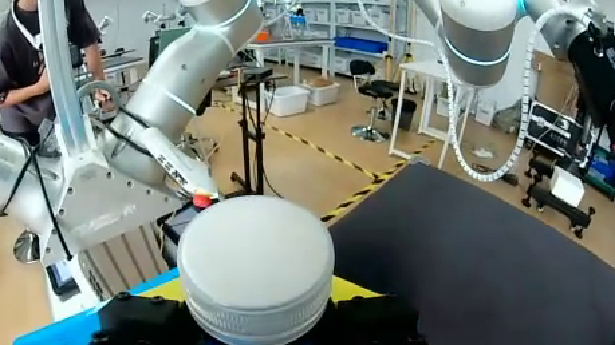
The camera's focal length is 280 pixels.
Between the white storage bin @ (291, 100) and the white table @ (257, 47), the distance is 641 mm.
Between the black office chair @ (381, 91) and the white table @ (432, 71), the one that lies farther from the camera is the black office chair.
